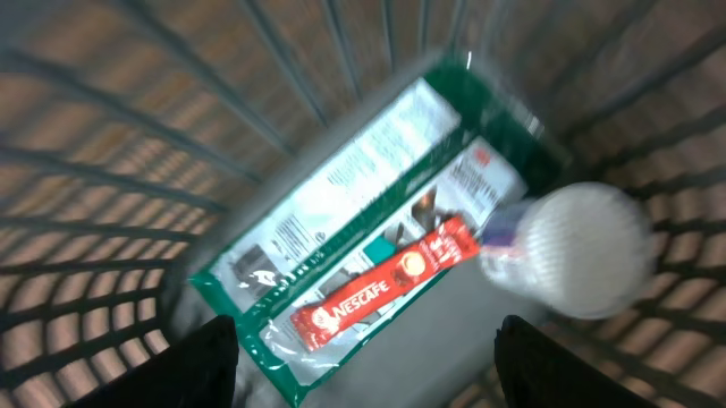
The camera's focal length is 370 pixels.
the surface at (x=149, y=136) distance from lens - 179 mm.
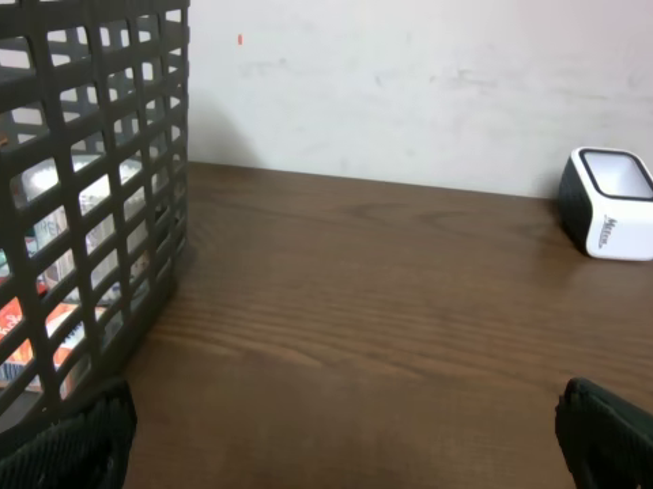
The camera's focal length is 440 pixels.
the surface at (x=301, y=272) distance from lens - 420 mm.
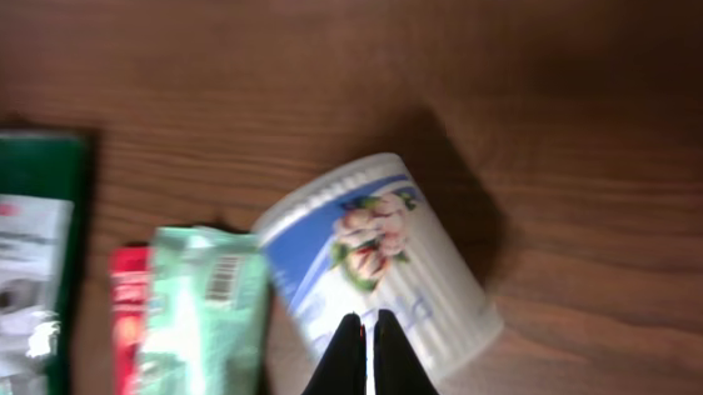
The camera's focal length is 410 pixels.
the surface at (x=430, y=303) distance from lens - 148 mm.
